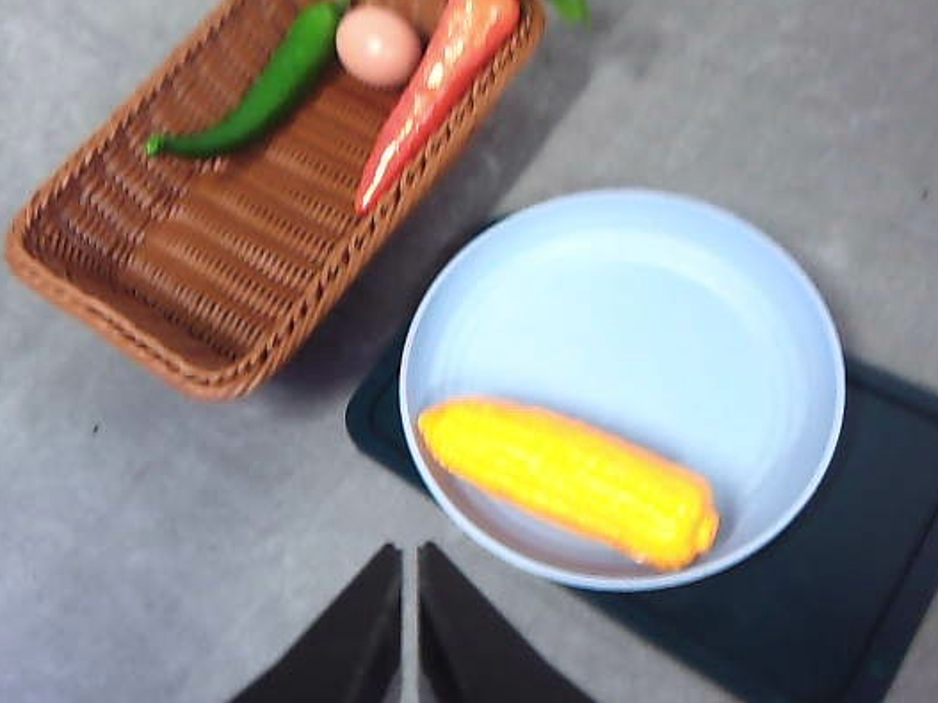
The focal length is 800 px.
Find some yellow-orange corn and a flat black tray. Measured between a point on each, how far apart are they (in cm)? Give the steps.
Yellow-orange corn: pixel (568, 476), depth: about 33.9 cm
Flat black tray: pixel (873, 556), depth: about 34.1 cm
Offset across the image: about 13.3 cm
Depth offset = 34.1 - 33.9 = 0.2 cm
Distance = sqrt(offset across the image^2 + depth offset^2) = sqrt(13.3^2 + 0.2^2) = 13.3 cm
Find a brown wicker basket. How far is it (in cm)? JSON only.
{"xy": [162, 251], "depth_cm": 47.9}
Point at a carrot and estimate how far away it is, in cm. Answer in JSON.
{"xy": [436, 82], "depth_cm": 43.2}
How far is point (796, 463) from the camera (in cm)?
35.0
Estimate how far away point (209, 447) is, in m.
0.432
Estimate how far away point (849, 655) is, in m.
0.325
